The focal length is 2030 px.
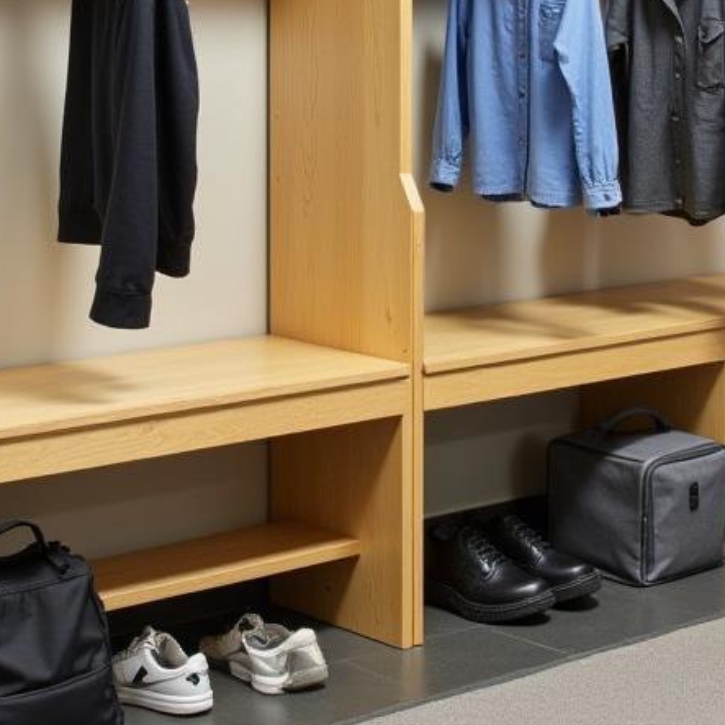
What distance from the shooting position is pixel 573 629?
422 centimetres

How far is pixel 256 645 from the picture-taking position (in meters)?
3.86

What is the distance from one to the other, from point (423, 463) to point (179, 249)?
91cm

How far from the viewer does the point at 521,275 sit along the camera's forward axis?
4920 millimetres

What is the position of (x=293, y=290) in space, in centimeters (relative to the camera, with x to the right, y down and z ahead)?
(-15, -15, 431)

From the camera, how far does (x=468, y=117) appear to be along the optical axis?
14.4 ft

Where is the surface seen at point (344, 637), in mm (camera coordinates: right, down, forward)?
(-37, 559, 4180)

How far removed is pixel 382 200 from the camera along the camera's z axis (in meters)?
4.04

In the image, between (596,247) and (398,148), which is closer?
(398,148)

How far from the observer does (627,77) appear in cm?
452

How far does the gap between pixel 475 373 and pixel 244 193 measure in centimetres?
63

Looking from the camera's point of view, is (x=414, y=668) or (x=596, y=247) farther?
(x=596, y=247)

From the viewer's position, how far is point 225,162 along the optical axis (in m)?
4.27

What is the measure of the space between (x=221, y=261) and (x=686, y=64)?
1.12m

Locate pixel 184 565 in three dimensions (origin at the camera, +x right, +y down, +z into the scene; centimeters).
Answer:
(-35, 40, 405)

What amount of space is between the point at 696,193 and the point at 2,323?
5.13 feet

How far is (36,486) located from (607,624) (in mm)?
1209

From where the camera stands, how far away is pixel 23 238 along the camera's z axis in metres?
3.96

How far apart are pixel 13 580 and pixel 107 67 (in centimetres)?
93

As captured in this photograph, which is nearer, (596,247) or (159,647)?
(159,647)

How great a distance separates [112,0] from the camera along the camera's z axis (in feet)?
11.9
